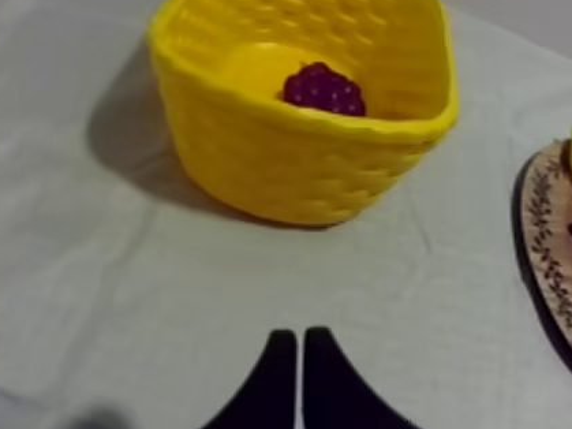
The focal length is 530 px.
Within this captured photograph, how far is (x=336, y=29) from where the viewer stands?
0.462 metres

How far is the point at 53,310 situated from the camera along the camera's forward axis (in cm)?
28.8

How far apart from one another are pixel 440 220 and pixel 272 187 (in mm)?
148

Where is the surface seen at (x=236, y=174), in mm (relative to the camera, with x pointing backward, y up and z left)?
(-316, 24, 29)

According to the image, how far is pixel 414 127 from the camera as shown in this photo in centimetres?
27.9

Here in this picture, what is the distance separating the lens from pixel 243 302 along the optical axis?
0.317 metres

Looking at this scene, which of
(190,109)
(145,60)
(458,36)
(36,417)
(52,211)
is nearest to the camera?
(36,417)

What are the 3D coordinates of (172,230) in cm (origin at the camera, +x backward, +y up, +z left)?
(-34.1, -1.0, 7.4)

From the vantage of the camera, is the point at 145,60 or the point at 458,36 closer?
the point at 145,60

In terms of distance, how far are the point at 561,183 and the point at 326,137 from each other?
0.287 metres

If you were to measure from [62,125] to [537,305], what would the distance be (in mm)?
387

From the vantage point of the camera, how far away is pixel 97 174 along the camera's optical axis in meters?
0.359

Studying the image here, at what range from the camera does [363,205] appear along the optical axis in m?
0.348

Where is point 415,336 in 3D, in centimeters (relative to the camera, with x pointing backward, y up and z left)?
(-32.4, -7.8, -8.3)

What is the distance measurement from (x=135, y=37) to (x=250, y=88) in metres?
0.137

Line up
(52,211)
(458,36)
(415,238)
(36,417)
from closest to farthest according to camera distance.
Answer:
(36,417) < (52,211) < (415,238) < (458,36)

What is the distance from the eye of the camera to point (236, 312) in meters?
0.313

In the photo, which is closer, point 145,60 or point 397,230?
point 397,230

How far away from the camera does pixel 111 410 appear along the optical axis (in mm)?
259

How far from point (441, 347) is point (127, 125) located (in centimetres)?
28.1

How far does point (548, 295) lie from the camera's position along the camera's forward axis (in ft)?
1.152

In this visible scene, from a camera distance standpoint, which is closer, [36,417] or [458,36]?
[36,417]

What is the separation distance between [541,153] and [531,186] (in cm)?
5.4
